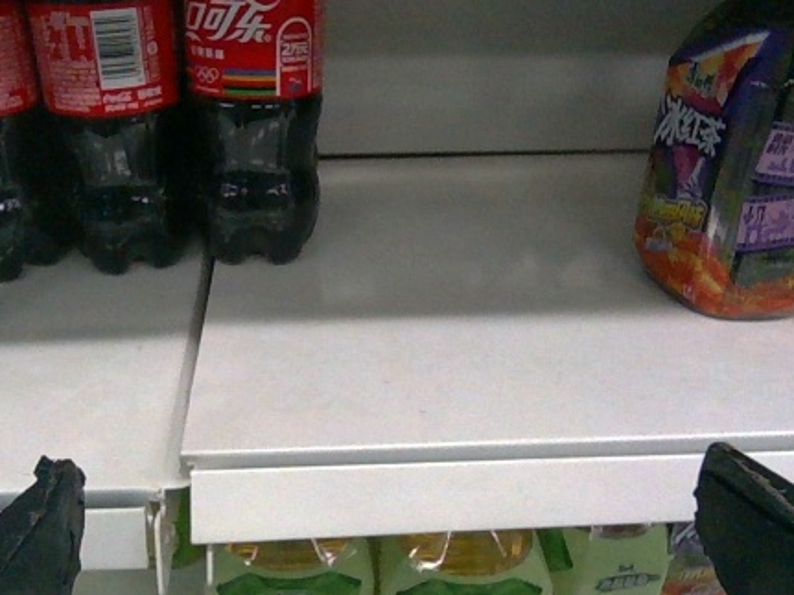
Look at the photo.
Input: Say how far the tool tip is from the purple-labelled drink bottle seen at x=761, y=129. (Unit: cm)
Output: roughly 34.1 centimeters
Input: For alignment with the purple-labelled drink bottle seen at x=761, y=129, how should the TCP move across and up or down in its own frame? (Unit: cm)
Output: 20.0 centimeters right and 3.0 centimeters down
